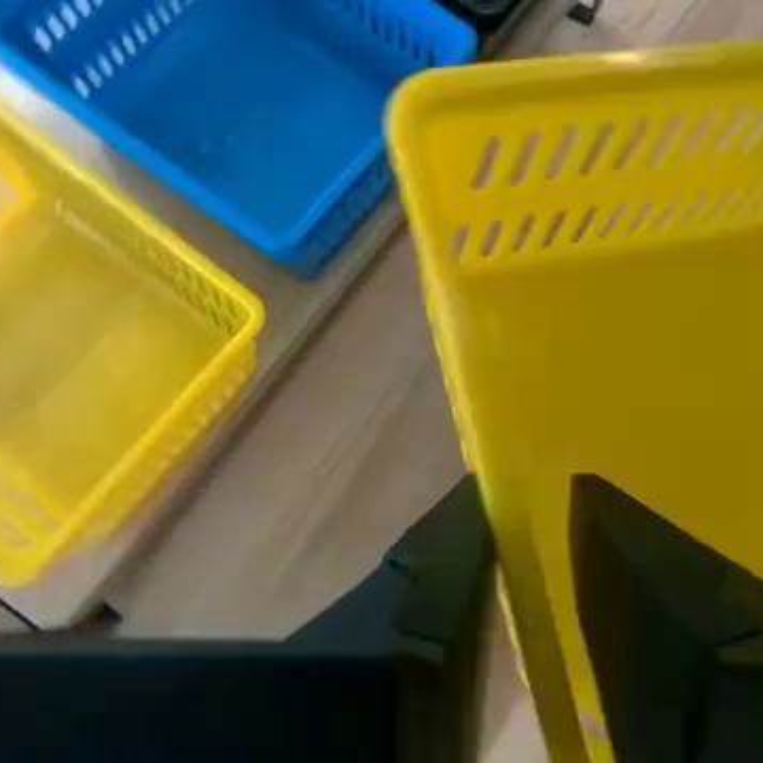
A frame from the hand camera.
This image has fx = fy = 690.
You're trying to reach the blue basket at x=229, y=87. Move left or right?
Left, that's it.

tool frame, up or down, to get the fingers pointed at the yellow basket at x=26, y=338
Go down.

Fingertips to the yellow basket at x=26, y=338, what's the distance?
26.9 cm, roughly.

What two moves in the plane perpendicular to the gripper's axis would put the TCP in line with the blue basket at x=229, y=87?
It's 13.1 cm left and 7.9 cm up in the gripper's frame.

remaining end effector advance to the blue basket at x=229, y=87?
Around 25.7 cm forward.

